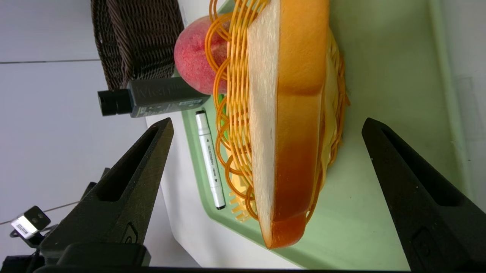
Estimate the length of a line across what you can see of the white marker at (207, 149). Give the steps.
True size: about 15.0 cm
Opposite edges: (199, 111), (221, 209)
Size in the image = sqrt((221 - 199)^2 + (209 - 111)^2) = 100 px
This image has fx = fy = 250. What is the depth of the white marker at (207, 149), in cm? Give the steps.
Distance = focal length * true size / size in the image = 250 * 15.0 / 100 = 37.5 cm
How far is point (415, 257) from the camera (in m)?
0.077
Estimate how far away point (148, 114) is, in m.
0.334
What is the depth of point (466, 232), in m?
0.063
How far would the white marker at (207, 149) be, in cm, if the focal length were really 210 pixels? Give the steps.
Distance = focal length * true size / size in the image = 210 * 15.0 / 100 = 31.5 cm
